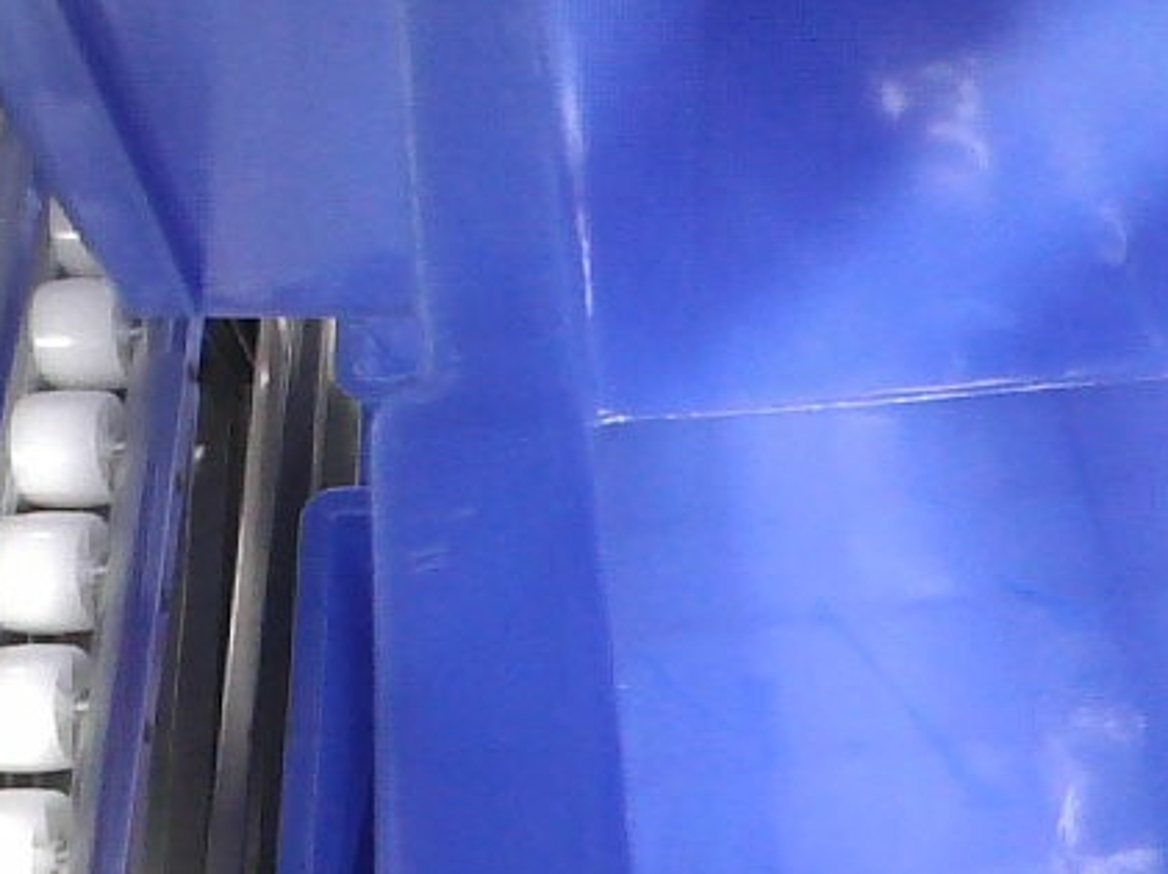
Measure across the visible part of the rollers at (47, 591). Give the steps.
Actual size ≈ 3.4 cm
Opposite edges: (47, 514), (47, 633)
Size in pixels = 633 − 514 = 119 px
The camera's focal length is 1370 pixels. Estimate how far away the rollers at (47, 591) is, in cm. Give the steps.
Depth = focal length × actual size ÷ size in pixels = 1370 × 3.4 ÷ 119 = 39.1 cm
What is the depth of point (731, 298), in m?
0.287
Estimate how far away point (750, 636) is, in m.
0.303
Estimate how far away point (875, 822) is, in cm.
28.9
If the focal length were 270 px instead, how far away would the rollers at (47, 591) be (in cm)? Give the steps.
Depth = focal length × actual size ÷ size in pixels = 270 × 3.4 ÷ 119 = 7.7 cm
